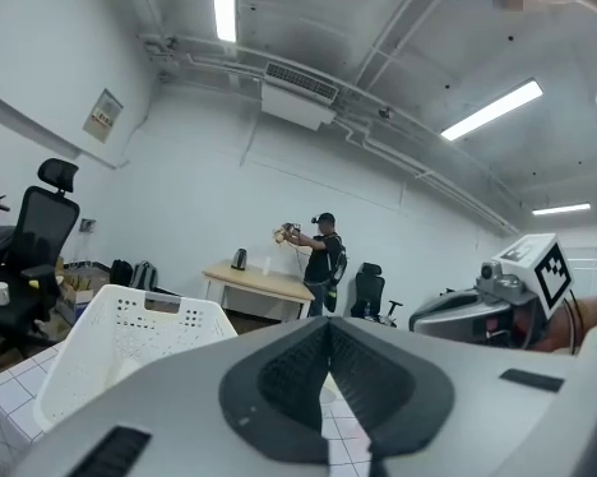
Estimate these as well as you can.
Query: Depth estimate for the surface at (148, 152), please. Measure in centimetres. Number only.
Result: 234.8
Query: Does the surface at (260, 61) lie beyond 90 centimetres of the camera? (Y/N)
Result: Y
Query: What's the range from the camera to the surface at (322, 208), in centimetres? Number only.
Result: 279.6
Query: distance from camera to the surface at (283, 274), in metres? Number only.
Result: 2.557
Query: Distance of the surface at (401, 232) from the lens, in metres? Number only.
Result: 3.008
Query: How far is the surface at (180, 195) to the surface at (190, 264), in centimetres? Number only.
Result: 95.4
